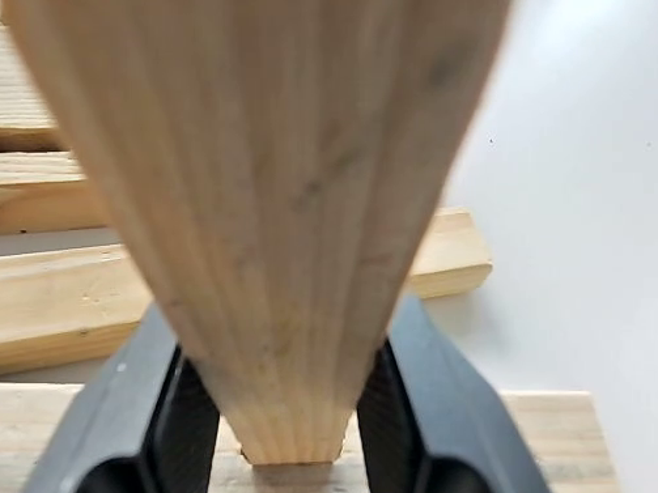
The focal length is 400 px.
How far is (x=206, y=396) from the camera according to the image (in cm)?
6.7

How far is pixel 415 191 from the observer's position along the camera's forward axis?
4.3cm

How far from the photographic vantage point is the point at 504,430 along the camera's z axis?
0.058 metres

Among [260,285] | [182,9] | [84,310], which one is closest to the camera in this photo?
[182,9]

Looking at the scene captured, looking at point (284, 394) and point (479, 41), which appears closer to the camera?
point (479, 41)

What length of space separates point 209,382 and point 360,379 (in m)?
0.025

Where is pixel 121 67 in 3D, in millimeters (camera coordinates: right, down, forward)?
(-17, -15, 32)

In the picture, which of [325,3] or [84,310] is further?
[84,310]

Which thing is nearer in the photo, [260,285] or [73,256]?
[260,285]

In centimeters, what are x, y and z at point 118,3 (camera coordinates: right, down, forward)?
(-1.7, -1.9, 3.1)

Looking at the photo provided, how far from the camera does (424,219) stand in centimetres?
4.6

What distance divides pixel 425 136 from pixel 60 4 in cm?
3.2

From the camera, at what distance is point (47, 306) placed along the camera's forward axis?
117 mm

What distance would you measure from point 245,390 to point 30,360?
0.094m

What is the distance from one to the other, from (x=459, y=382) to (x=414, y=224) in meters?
0.031

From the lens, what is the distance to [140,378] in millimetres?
59

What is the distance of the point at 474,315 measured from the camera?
157 mm

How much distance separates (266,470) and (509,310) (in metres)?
0.112

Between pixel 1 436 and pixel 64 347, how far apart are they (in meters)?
0.028

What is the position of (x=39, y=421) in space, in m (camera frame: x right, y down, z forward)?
(-0.080, 0.049, 0.103)

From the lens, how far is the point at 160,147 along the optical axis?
3.7 cm

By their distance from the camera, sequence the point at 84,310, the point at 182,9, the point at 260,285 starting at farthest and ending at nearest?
the point at 84,310, the point at 260,285, the point at 182,9

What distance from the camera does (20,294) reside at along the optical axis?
0.117 metres
